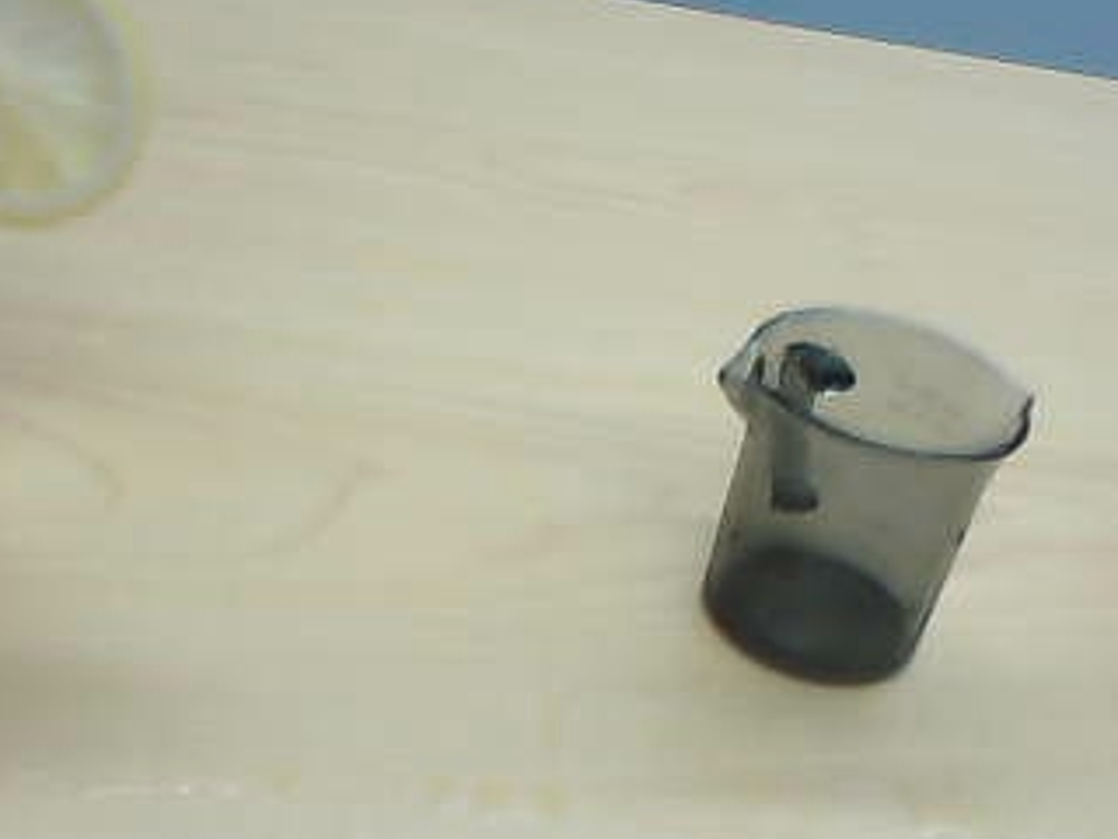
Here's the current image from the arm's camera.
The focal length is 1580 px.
1. Before I do anything, I need to know how wide the upright measuring cup is. Report lengths in cm. Return JSON.
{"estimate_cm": 5.0}
2. the depth at the upright measuring cup, in cm? Return JSON.
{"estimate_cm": 30.6}
3. Quick question, how long is the upright measuring cup, in cm? Return JSON.
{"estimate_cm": 8.1}
